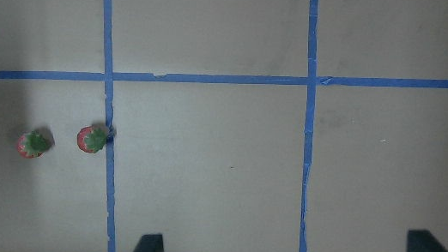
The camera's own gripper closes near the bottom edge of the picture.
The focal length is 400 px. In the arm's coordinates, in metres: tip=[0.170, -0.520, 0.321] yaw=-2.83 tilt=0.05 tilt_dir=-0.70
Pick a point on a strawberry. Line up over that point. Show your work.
Strawberry: pixel (33, 144)
Where the gripper would land: (273, 130)
Offset right in the image ~ -0.283 m
Offset up in the image ~ -0.008 m
Image right, in the arm's axes = (cos(yaw), sin(yaw)) = (cos(-2.83), sin(-2.83)) = (-0.952, -0.307)
Image up, in the arm's axes = (-sin(yaw), cos(yaw)) = (0.307, -0.952)
Move = offset right * image right + offset up * image up = -0.283 * (-0.952, -0.307) + (-0.008) * (0.307, -0.952) = (0.267, 0.094) m
Goal = tip + move = (0.170, -0.520) + (0.267, 0.094) = (0.437, -0.426) m
Distance to move = sqrt(0.267**2 + 0.094**2) = 0.283 m
Lined up before moving (within 0.02 m)? 0.283 >= 0.02, so no
